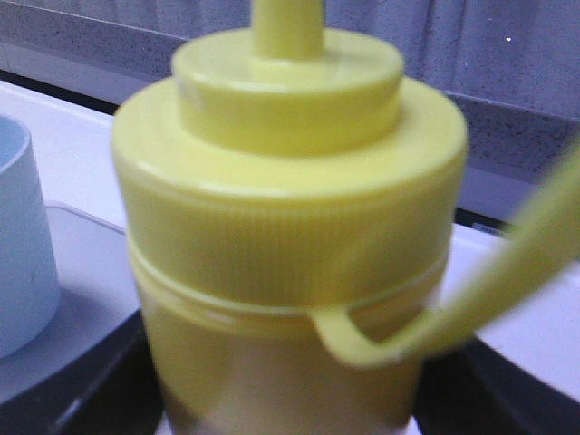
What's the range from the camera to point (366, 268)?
Looks like 6.5 cm.

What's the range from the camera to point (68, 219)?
Looks like 26.9 cm.

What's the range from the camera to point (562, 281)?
Looks like 28.7 cm.

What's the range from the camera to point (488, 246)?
Looks like 31.2 cm.

